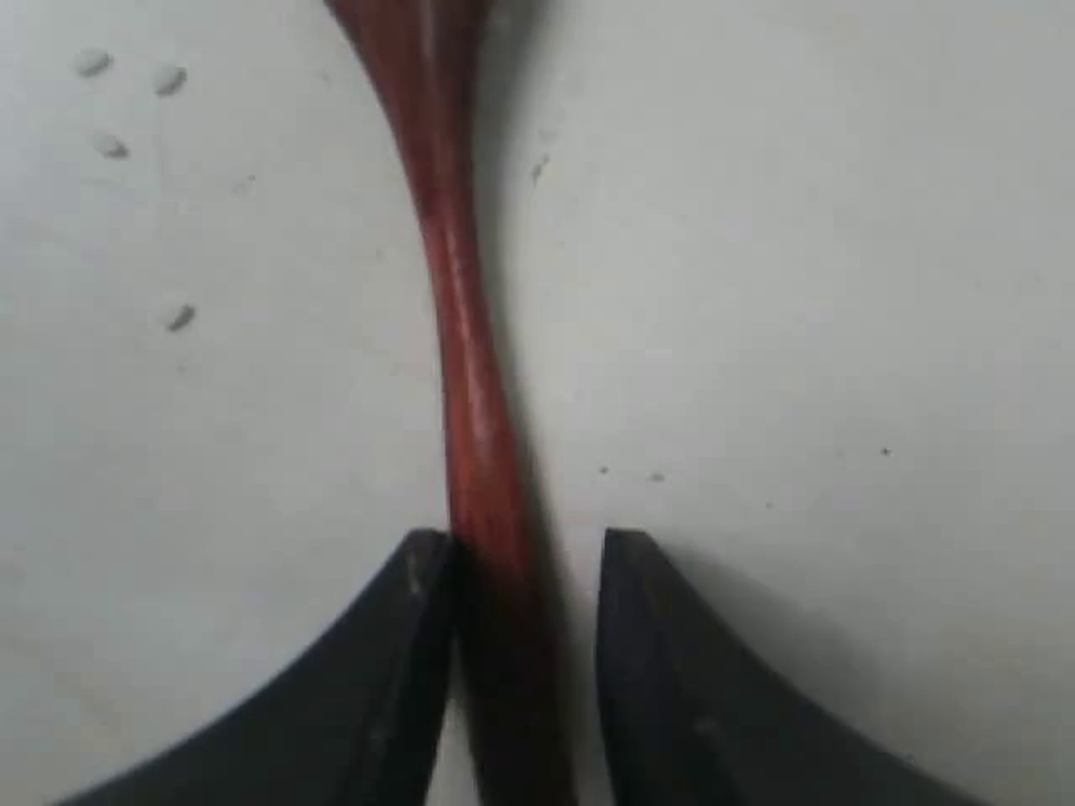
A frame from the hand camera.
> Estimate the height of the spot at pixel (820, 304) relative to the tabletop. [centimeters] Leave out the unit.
0.0
